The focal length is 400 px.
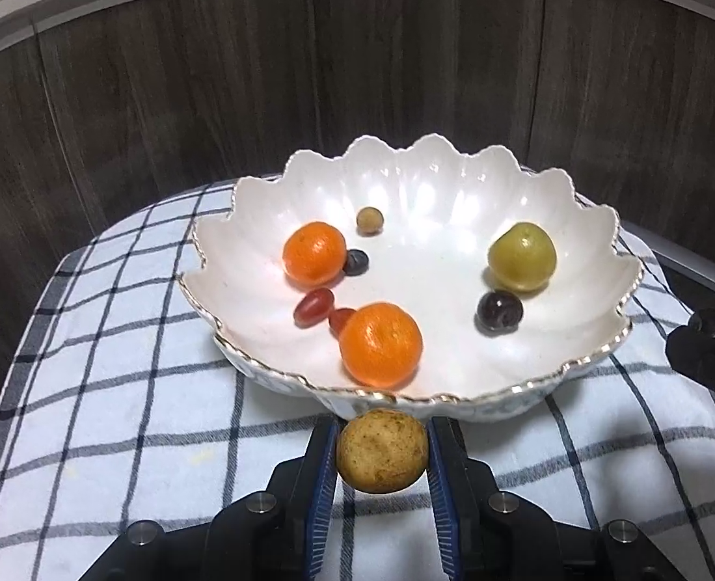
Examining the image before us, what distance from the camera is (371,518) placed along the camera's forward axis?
0.164 meters

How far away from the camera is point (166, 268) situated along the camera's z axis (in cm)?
32.8

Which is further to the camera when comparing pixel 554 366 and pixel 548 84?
pixel 548 84

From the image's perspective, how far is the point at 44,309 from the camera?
0.290 m

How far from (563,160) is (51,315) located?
0.608 meters

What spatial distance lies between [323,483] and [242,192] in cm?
25.2

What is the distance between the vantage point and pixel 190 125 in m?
0.499

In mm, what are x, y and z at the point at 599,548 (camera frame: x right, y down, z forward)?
(46, 49, 54)

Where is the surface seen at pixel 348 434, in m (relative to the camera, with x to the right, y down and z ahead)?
(-0.003, 0.040, 0.107)

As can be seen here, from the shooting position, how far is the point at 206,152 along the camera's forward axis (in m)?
0.540

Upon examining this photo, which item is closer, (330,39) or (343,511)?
(343,511)

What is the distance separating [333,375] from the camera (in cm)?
22.0

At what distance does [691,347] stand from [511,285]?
14.8 centimetres

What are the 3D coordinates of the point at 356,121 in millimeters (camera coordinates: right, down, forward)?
(-5, -291, 648)

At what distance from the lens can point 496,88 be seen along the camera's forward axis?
0.465 metres

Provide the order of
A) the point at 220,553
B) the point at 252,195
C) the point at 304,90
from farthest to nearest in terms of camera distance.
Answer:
the point at 304,90 > the point at 252,195 > the point at 220,553

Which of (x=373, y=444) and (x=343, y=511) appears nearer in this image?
(x=373, y=444)

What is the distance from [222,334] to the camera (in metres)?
0.175

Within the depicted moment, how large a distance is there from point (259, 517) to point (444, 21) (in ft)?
1.900

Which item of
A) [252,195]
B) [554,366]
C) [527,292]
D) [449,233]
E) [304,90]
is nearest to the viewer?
[554,366]

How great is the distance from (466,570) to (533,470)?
14.3cm

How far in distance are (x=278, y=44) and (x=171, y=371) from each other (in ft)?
1.787

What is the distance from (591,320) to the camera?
7.97 inches
